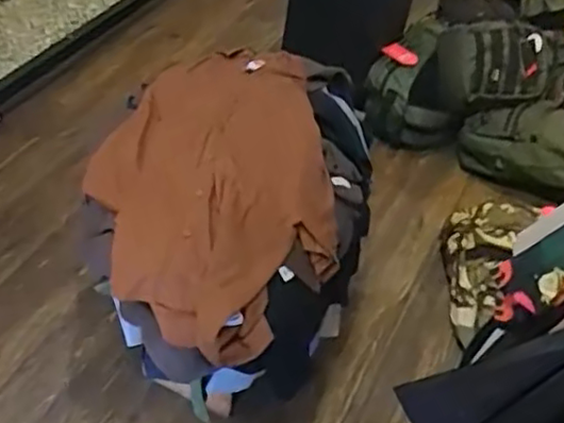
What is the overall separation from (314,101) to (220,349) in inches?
22.74

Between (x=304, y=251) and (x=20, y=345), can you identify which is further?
(x=20, y=345)

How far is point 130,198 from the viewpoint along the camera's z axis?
1.236 meters

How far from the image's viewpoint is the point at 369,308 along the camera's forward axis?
1871mm

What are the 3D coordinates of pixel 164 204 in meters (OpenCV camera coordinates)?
(-0.208, -0.012, 1.200)

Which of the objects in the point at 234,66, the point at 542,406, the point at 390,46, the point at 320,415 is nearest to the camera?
the point at 542,406

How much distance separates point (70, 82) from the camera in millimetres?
2269

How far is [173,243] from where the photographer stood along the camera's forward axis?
1183 mm

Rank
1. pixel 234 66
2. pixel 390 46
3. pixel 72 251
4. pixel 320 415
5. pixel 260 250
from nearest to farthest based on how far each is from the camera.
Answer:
pixel 260 250
pixel 234 66
pixel 320 415
pixel 72 251
pixel 390 46

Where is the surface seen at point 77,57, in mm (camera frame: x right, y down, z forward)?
(-680, -510, 2230)

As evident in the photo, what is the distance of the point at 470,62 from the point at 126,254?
1297 mm

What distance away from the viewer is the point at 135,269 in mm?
1199

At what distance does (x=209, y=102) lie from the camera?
1327 mm

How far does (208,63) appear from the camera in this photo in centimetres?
142.5

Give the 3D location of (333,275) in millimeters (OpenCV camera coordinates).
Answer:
(99, 126, 1359)

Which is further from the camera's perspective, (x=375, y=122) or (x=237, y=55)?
(x=375, y=122)

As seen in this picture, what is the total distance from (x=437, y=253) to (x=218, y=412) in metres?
0.774

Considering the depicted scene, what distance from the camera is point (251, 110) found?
1.335 m

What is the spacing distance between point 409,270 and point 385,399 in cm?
42.4

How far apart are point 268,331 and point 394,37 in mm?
1262

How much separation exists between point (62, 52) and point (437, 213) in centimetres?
134.4

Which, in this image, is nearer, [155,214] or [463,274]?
[155,214]

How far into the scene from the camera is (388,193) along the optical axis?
2.077 meters
